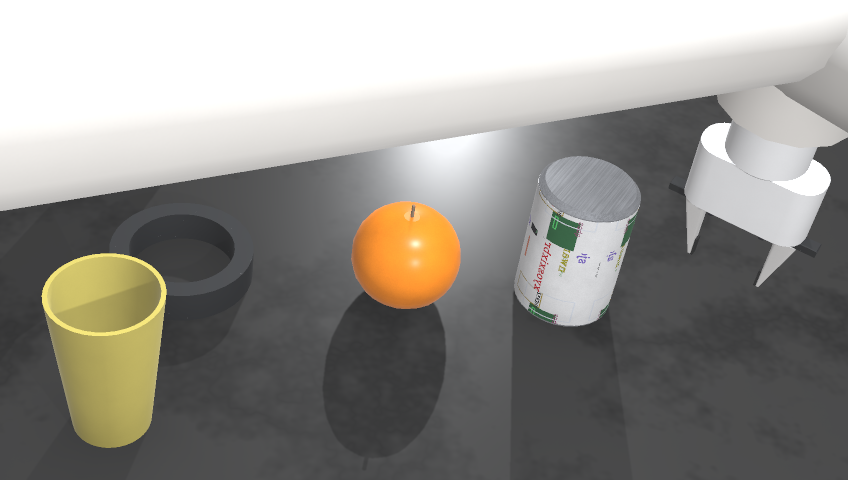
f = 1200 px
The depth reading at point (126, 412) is 73.7 centimeters.
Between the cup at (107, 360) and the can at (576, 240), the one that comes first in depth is the cup.
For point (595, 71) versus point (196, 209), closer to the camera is point (595, 71).
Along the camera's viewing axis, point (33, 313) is 83.8 centimeters out.
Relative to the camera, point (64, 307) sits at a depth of 72.9 centimeters.
